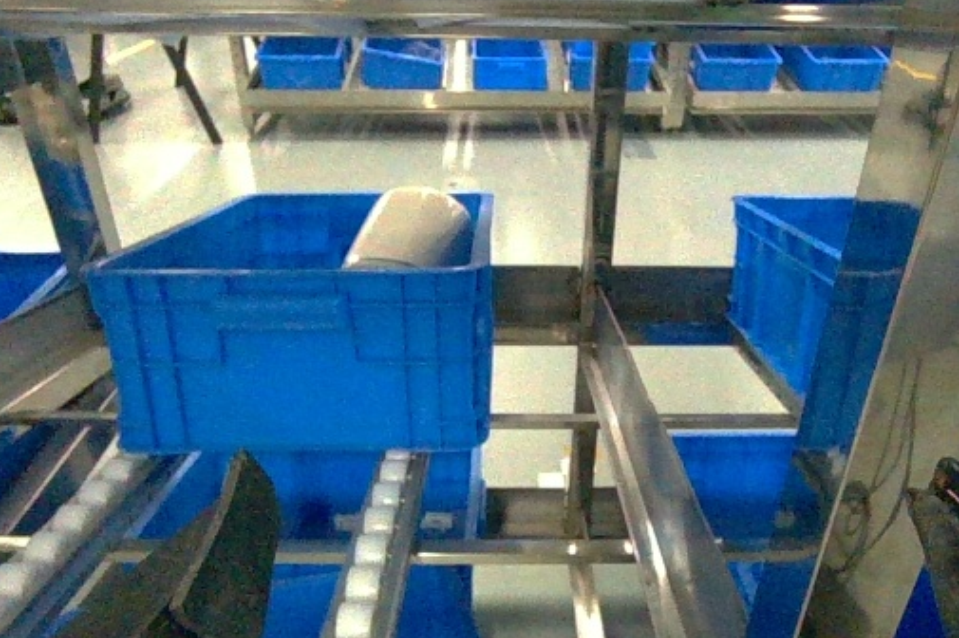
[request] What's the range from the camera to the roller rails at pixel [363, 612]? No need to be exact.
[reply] 48cm
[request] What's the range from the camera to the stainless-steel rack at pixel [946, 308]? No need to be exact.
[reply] 21cm
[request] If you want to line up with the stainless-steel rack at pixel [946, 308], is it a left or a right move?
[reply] right
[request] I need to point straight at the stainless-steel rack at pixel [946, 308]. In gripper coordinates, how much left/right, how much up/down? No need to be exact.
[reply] right by 10cm, down by 3cm
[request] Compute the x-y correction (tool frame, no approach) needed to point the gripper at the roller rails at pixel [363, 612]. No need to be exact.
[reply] left by 11cm, down by 33cm
